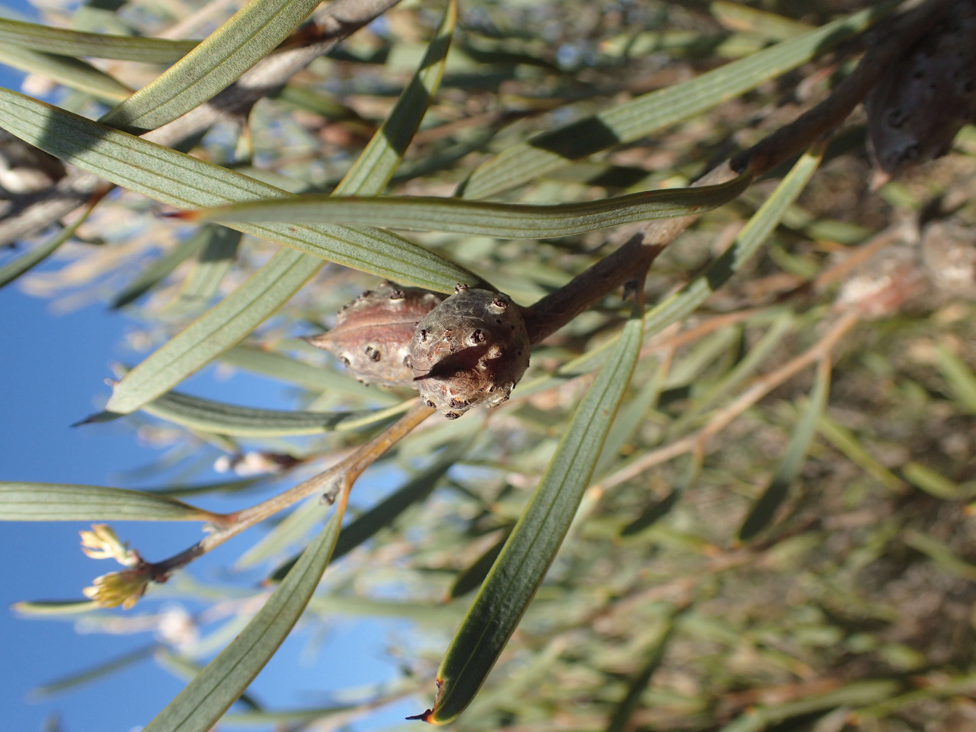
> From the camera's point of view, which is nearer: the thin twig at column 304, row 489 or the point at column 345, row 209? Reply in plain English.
Between the thin twig at column 304, row 489 and the point at column 345, row 209, the lens is nearest to the point at column 345, row 209.
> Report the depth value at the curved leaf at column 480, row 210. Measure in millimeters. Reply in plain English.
The curved leaf at column 480, row 210 appears at a camera distance of 87 mm.
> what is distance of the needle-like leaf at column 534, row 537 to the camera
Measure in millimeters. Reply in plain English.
The distance from the camera to the needle-like leaf at column 534, row 537 is 104 mm.
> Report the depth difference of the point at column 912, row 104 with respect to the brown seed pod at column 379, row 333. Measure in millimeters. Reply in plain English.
The depth gap between the brown seed pod at column 379, row 333 and the farther point at column 912, row 104 is 32 mm.
